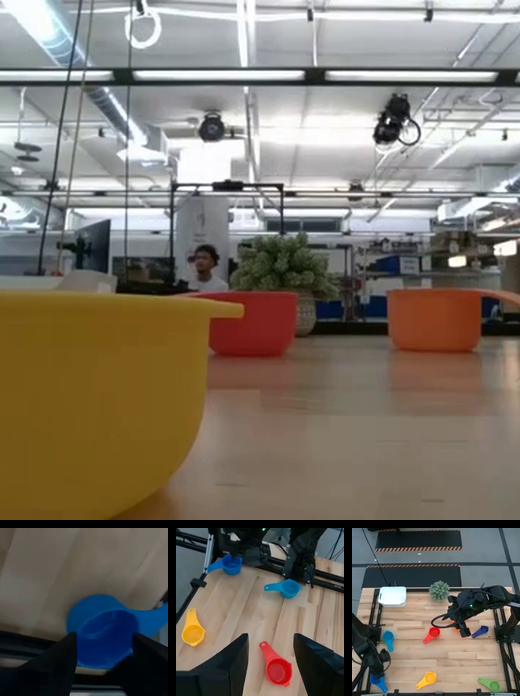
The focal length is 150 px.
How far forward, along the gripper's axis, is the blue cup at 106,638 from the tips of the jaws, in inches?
3.2
